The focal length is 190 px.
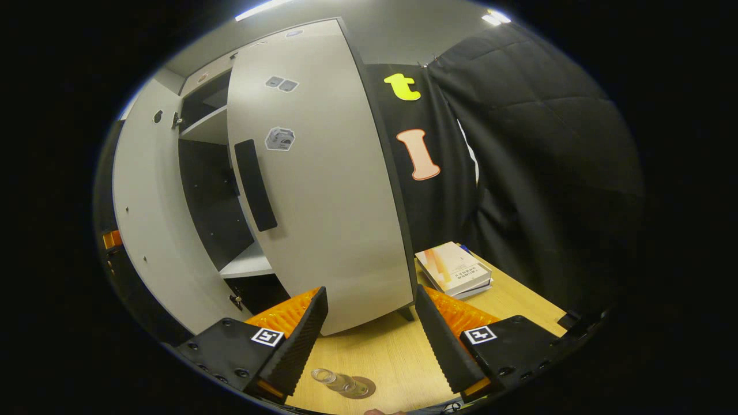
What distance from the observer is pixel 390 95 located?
823 mm

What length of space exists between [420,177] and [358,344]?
85.2cm

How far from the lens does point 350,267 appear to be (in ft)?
1.08

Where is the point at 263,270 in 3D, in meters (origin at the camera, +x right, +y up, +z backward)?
(-0.247, -0.153, -0.348)

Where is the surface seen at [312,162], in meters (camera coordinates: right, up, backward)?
(-0.093, 0.090, -0.273)

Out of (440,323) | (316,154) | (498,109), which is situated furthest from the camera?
(498,109)

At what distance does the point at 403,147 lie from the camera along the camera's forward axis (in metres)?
0.85

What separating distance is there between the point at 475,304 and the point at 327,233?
1.719ft

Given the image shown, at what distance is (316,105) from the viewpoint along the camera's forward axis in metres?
0.25

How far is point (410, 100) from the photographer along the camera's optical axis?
0.85 meters

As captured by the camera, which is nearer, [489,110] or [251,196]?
[251,196]

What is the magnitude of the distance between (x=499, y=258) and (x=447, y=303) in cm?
97.2

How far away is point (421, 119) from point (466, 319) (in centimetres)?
105.0

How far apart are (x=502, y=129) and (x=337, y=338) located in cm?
112.2

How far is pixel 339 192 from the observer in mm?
297

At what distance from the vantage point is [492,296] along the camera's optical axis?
44.1 centimetres

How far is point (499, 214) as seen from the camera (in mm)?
781

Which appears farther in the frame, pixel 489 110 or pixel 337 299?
pixel 489 110

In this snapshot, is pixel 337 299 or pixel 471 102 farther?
pixel 471 102

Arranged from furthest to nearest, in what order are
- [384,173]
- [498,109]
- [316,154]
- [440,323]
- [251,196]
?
[498,109] → [384,173] → [316,154] → [251,196] → [440,323]

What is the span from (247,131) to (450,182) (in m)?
0.94

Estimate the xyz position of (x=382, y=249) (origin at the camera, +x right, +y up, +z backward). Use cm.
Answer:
(2.3, -8.2, -34.1)

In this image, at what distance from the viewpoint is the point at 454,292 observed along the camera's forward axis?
0.46 metres
